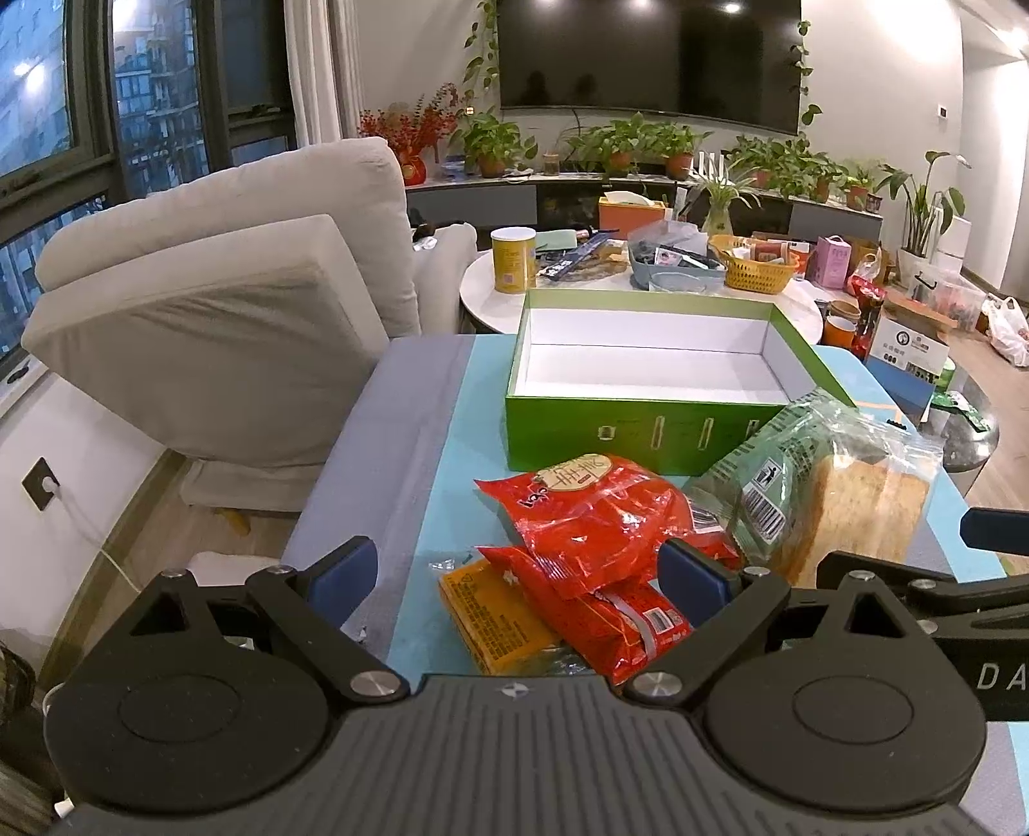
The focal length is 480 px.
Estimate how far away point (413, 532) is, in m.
0.321
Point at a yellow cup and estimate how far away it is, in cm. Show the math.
Location: (512, 242)
Opposite edges: (493, 260), (534, 260)
Size in the image = 534 - 493 = 41 px
Real size ≈ 7.6 cm
Distance = focal length · real size / size in the image = 480 · 7.6 / 41 = 89.0 cm
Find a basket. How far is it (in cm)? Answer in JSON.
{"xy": [745, 274], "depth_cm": 84.6}
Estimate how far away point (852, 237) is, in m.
1.978
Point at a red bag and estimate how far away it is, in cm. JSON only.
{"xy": [595, 521], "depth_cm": 25.3}
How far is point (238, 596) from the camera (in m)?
0.082
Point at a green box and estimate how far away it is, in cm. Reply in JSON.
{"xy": [666, 381], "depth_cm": 45.4}
